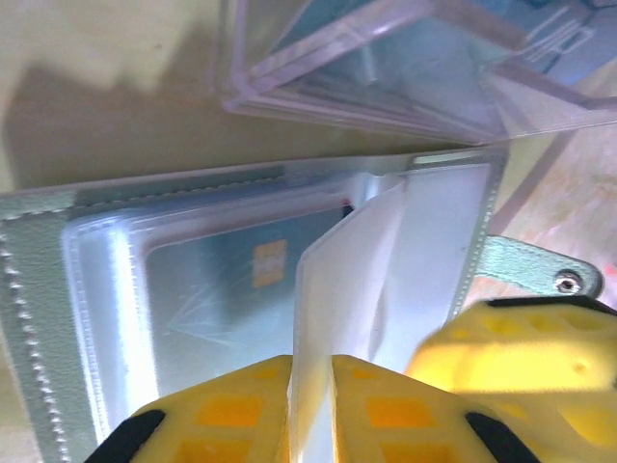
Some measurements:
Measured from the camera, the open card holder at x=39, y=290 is 7.1 cm away.
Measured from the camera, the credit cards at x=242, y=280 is 8.3 cm away.
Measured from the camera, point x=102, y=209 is 7.0 cm away.
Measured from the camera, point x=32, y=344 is 7.4 cm away.
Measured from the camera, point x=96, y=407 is 8.4 cm away.
